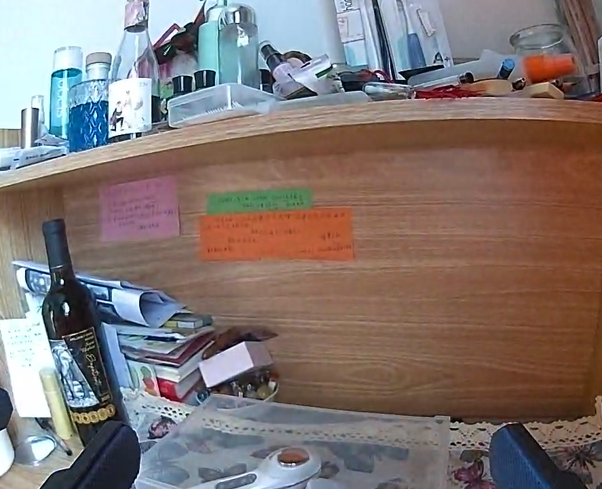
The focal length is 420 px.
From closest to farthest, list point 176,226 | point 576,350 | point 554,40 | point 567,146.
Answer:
point 554,40 → point 567,146 → point 576,350 → point 176,226

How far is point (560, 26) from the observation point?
0.992 feet

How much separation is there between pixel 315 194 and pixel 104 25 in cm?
46.0

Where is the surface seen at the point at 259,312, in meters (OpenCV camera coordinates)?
(-0.056, 0.090, 0.554)

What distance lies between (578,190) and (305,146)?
1.045ft

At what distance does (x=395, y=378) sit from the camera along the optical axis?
511 millimetres

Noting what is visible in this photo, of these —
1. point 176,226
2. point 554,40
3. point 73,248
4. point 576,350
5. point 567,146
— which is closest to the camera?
point 554,40

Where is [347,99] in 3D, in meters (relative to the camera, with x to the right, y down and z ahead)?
(0.031, -0.101, 0.278)

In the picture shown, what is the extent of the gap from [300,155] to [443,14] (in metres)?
0.257

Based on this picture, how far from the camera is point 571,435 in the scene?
1.189ft

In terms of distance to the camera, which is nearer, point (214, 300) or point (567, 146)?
point (567, 146)

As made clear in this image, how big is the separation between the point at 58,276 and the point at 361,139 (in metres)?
0.358

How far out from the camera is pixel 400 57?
421 mm

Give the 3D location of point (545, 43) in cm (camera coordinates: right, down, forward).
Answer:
(21.9, -19.7, 30.8)

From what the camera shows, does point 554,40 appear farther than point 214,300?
No

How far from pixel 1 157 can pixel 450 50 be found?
1.860ft

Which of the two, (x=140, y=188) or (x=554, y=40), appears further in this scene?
(x=140, y=188)

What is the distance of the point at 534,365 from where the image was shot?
45.4 cm

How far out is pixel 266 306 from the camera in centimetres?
55.0

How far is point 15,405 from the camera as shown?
472mm

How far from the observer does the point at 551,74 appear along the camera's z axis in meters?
0.254

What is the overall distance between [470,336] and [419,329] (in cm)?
6.5

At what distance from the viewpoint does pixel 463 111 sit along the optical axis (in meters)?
0.249
